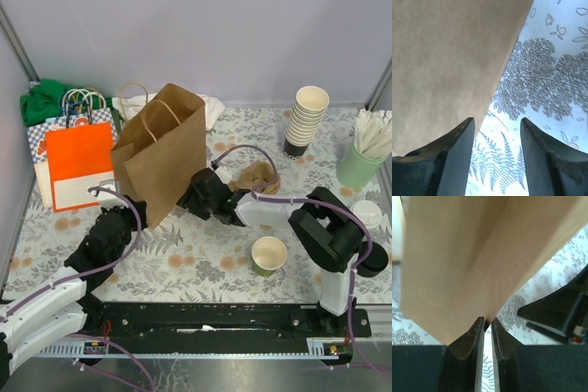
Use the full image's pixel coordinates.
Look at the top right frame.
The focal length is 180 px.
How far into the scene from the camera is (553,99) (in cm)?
15.3

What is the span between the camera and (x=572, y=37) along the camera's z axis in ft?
0.42

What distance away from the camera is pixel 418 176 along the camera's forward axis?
0.05 m

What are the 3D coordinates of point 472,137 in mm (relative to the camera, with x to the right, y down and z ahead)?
(-14, 31, 140)

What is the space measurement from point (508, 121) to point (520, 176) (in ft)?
0.23

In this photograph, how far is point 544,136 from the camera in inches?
3.84

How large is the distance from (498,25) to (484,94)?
73 mm

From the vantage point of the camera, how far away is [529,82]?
165 mm

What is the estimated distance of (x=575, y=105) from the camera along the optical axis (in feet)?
0.47

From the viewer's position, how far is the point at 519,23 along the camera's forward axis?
154mm

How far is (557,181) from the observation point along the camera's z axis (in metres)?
0.06

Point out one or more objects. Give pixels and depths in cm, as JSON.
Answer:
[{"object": "bag", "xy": [405, 61], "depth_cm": 16.4}]

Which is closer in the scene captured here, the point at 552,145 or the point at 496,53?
the point at 552,145

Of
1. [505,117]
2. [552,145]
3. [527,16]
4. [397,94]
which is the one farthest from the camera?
[505,117]

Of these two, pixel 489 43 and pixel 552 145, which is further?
pixel 489 43

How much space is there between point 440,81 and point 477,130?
0.09 meters

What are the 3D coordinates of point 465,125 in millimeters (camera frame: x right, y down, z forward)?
(-17, 19, 122)

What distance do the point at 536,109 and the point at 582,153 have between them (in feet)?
0.32
